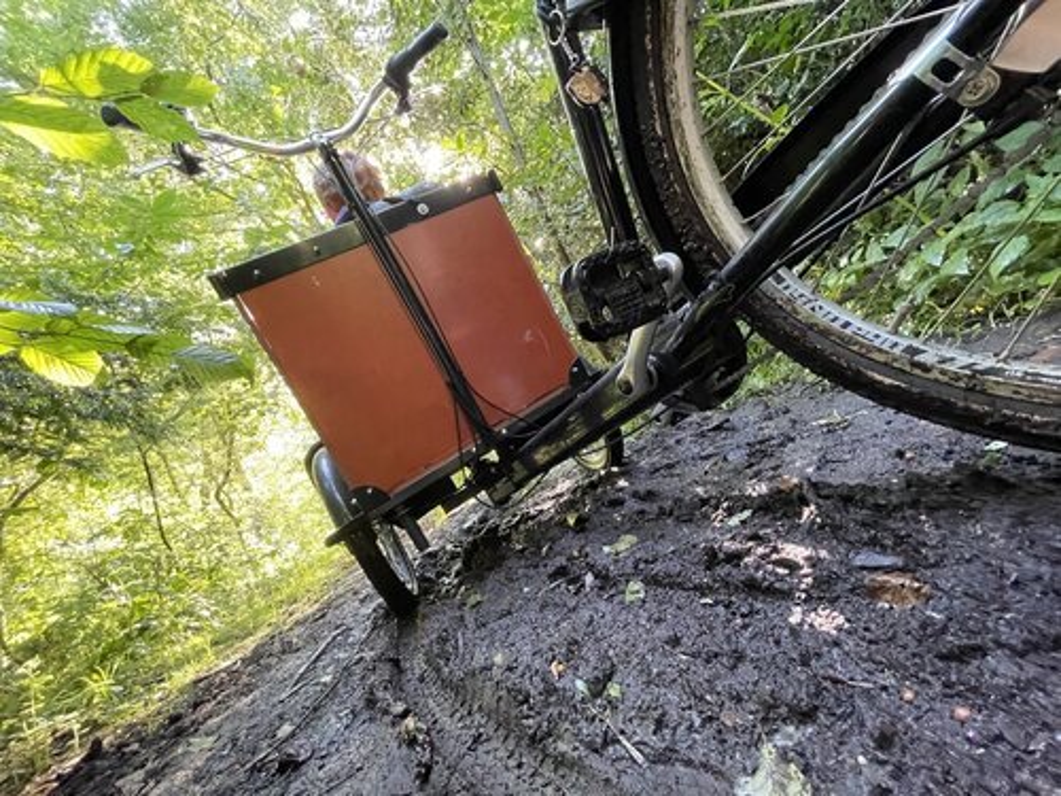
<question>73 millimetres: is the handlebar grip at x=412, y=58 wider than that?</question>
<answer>No</answer>
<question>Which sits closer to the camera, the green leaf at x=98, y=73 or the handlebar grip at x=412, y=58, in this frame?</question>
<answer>green leaf</answer>
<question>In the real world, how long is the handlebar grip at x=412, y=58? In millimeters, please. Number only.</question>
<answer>124</answer>
